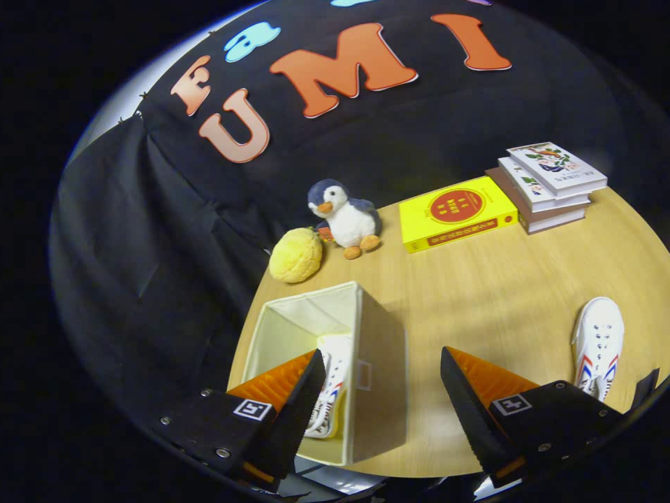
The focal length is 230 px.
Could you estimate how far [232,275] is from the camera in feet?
3.49

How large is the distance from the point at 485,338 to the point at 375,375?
0.617ft

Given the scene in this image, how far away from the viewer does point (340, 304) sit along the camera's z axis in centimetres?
33.7

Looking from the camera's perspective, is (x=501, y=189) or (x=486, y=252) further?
(x=501, y=189)

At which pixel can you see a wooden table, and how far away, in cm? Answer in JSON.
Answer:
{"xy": [518, 292], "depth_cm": 28.4}

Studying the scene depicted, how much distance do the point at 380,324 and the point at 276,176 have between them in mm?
788

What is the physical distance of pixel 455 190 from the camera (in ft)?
1.71

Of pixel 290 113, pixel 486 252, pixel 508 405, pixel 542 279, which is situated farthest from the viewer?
pixel 290 113

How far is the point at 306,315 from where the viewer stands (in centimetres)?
37.8

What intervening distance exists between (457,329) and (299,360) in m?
0.29

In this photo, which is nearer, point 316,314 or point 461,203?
point 316,314

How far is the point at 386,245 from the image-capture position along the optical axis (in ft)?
1.85

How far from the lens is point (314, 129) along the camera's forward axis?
668mm

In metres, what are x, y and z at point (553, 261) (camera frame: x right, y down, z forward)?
(0.386, 0.017, 0.272)

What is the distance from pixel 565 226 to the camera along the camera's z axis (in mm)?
294

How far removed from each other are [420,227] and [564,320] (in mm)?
374

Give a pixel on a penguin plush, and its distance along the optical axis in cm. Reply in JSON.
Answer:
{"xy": [346, 215], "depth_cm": 55.6}

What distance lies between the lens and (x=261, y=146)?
0.76 meters

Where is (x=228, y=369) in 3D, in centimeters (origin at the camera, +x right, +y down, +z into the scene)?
(-54.6, 62.2, 88.2)
